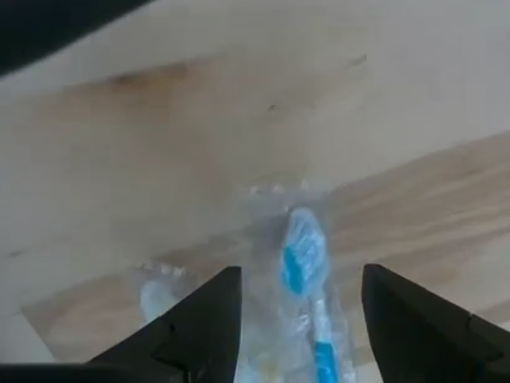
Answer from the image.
(1) gripper pushed 7 centimeters where it points... still short of the blue toothbrush near column 325, row 363?
Solution: No
(2) Sideways move to line up with the blue toothbrush near column 325, row 363, please. Answer in cm.
Solution: 1.3 centimeters right
(3) Tell me the up/down offset of the blue toothbrush near column 325, row 363 relative to the end effector's line of sight in the wrist image. Answer in cm.
Solution: 6.5 centimeters down
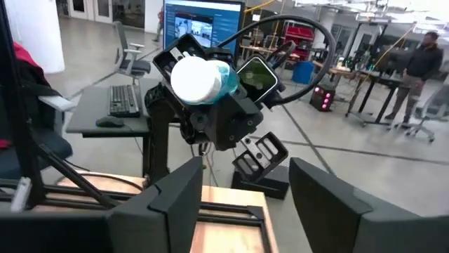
(4) gripper pushed 6 centimeters where it points... still short of the cap near column 193, row 79?
Solution: Yes
(5) Sideways move to line up with the cap near column 193, row 79, please. Answer in cm.
Solution: 3.5 centimeters left
(6) Tell me the up/down offset of the cap near column 193, row 79 relative to the end effector's line of sight in the wrist image. Answer in cm.
Solution: 2.8 centimeters up
